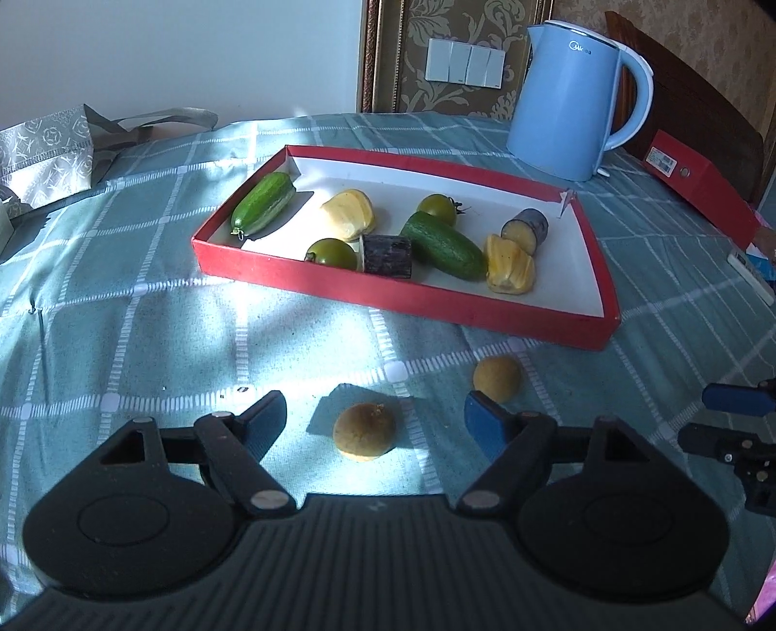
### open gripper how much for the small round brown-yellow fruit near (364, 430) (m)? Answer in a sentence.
The true width of the small round brown-yellow fruit near (364, 430) is 0.03 m.

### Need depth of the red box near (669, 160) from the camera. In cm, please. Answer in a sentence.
The range from the camera to the red box near (669, 160) is 49 cm.

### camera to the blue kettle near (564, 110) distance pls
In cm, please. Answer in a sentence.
From where the picture was taken, the blue kettle near (564, 110) is about 40 cm away.

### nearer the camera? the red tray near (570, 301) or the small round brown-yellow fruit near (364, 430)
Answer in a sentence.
Of the small round brown-yellow fruit near (364, 430) and the red tray near (570, 301), the one nearer the lens is the small round brown-yellow fruit.

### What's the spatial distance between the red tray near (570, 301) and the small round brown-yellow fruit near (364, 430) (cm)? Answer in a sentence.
distance from the red tray near (570, 301) to the small round brown-yellow fruit near (364, 430) is roughly 20 cm

